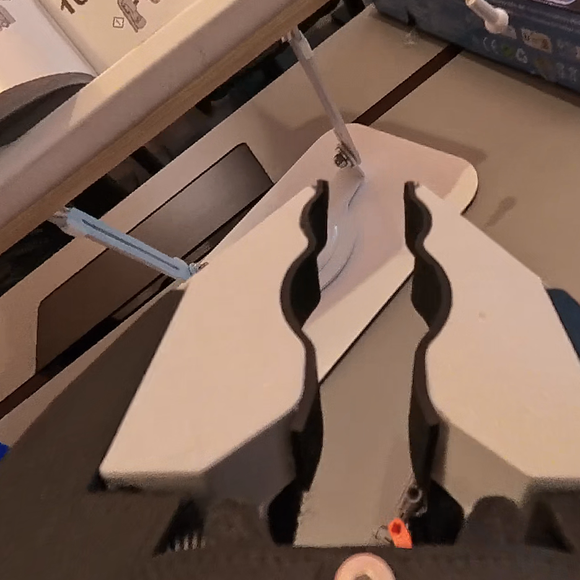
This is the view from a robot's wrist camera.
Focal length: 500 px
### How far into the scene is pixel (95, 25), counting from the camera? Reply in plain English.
About 8.1 in.

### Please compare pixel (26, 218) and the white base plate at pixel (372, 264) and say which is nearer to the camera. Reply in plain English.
Pixel (26, 218) is in front.

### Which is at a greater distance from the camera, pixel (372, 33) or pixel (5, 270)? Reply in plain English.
Pixel (5, 270).

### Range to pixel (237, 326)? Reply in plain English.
Estimated at 3.5 in.

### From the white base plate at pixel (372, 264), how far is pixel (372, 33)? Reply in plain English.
They're about 11.5 in apart.

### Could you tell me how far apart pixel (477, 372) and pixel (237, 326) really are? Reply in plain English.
My estimate is 1.6 in.

